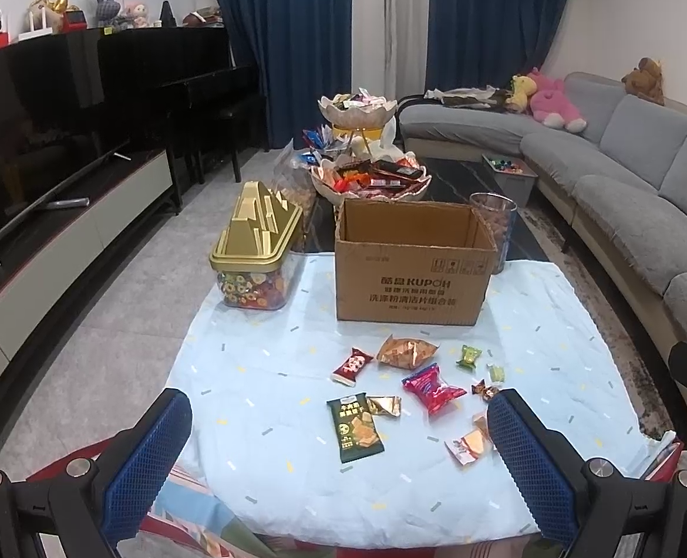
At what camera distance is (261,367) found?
50.4 cm

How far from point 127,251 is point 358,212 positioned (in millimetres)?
1390

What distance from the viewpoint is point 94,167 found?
144.2 cm

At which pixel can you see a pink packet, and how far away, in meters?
[431,389], 0.435 meters

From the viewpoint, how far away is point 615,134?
160.8 centimetres

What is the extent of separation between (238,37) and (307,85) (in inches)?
29.05

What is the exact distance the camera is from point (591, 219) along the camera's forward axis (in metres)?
1.227

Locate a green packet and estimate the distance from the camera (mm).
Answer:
[354, 428], 412 mm

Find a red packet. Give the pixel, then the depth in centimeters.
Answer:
(352, 364), 48.8 centimeters

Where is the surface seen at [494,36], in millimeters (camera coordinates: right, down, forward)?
(1183, -1915, 2185)

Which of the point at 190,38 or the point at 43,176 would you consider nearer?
the point at 43,176

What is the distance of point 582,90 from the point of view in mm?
1969

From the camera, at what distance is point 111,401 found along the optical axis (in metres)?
0.890

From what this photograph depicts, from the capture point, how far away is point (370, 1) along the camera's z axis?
2.096 m

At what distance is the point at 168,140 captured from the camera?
166.2 centimetres

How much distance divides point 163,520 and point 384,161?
34.52 inches

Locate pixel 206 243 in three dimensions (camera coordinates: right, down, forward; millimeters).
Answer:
(-639, -167, 1599)

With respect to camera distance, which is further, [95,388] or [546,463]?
[95,388]

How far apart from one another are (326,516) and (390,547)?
0.078m

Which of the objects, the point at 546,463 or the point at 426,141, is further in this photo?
the point at 426,141

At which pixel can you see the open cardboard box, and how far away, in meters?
(410, 272), 0.511 meters
